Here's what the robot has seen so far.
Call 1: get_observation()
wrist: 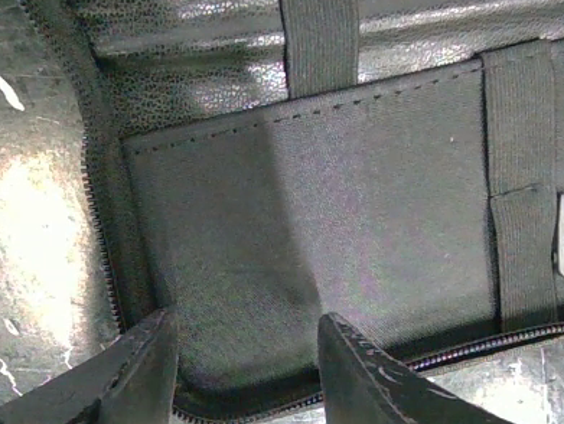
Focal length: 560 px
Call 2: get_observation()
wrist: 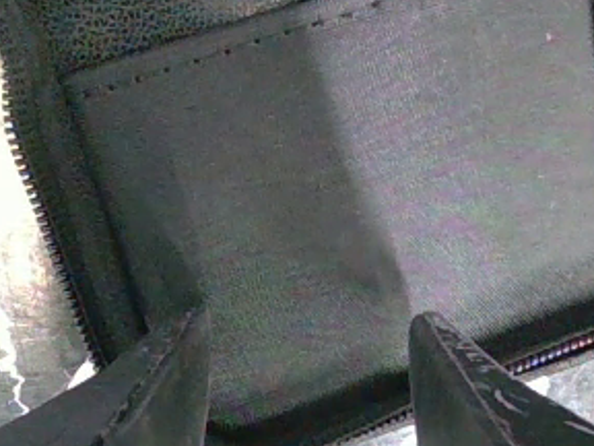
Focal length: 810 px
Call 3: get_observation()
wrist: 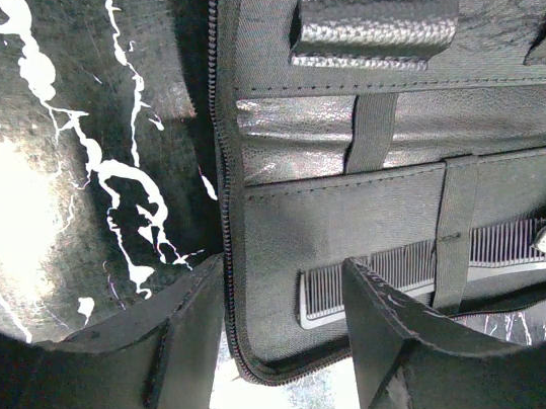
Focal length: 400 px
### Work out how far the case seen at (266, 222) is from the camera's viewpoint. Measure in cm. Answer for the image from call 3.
14.6 cm.

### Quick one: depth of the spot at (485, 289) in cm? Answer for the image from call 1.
16.7 cm.

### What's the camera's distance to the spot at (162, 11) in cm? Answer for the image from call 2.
13.3 cm.

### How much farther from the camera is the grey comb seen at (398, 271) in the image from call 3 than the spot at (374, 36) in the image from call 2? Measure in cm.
3.8 cm.

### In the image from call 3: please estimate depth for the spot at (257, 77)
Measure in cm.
12.4 cm.

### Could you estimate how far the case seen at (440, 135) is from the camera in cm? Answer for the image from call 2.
14.7 cm.

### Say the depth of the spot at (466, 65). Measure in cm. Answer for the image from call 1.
14.8 cm.

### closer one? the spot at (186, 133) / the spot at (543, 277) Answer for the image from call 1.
The spot at (186, 133).

